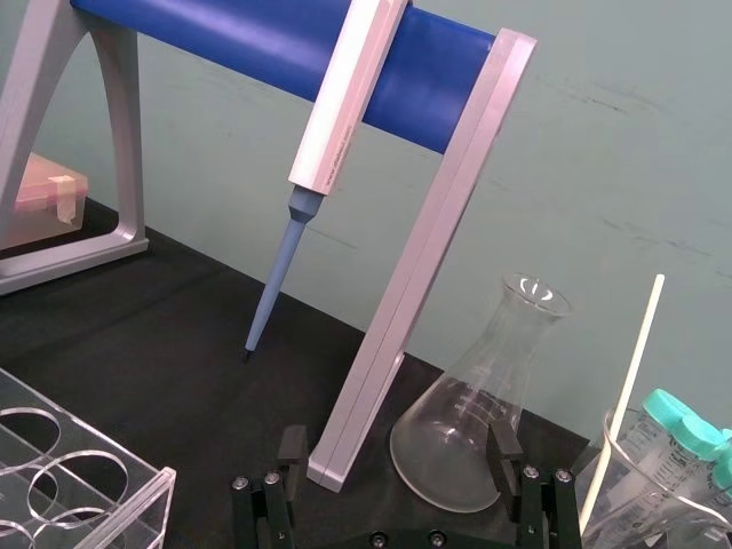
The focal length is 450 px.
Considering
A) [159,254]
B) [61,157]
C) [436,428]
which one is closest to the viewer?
[436,428]

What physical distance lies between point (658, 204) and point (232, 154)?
61.8 centimetres

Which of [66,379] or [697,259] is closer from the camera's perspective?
[66,379]

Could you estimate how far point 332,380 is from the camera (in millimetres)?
369

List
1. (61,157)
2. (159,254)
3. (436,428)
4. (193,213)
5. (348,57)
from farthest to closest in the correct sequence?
(61,157)
(193,213)
(159,254)
(436,428)
(348,57)

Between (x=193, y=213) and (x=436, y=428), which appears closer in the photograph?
(x=436, y=428)

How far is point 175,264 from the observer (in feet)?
1.46

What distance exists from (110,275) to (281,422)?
0.704 ft

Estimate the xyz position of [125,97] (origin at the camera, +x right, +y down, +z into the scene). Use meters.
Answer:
(-0.191, -0.144, 0.349)

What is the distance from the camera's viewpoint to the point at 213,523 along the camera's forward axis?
0.24 m

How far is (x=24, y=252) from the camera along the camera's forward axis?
383 millimetres

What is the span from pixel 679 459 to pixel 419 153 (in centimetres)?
48.8

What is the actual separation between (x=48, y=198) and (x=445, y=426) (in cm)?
38.2

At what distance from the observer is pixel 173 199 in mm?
797

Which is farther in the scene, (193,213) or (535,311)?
(193,213)

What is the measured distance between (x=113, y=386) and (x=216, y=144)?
536 millimetres

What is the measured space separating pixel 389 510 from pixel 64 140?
915 mm

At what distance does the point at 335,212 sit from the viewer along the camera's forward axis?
705 millimetres

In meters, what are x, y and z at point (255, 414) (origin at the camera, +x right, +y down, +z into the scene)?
(-0.079, 0.092, 0.311)

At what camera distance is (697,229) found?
552mm

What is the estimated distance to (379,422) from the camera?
1.121 feet

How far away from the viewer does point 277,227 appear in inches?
29.39

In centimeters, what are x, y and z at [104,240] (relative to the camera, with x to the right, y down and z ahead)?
(-24.4, -3.8, 41.0)
